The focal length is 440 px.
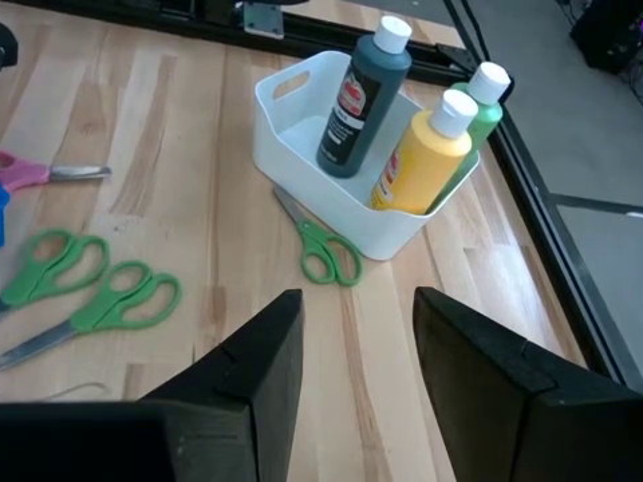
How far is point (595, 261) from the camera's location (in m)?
1.86

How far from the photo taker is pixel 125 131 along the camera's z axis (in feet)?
1.39

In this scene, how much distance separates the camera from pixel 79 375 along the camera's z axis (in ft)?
0.95

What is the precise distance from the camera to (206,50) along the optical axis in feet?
1.75

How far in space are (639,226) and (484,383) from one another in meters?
2.53

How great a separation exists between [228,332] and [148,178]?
0.543 ft

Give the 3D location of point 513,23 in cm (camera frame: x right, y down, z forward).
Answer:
(139.3, -157.8, 315.0)

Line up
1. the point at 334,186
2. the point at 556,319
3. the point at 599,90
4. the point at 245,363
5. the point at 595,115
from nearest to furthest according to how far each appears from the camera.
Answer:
the point at 245,363, the point at 334,186, the point at 556,319, the point at 595,115, the point at 599,90

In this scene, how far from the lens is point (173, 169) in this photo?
1.353ft

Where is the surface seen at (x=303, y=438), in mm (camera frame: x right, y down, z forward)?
(-13, 138, 306)

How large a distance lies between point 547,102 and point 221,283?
278.1cm

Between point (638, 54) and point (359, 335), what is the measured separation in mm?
3775

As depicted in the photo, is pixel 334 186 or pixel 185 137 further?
pixel 185 137

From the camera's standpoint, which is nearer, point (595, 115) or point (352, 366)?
point (352, 366)

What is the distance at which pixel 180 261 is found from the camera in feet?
1.18

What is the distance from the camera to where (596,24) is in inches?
120.92

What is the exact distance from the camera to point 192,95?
0.48 metres

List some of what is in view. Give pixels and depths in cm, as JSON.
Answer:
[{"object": "white bin", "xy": [300, 99], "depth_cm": 46.4}]
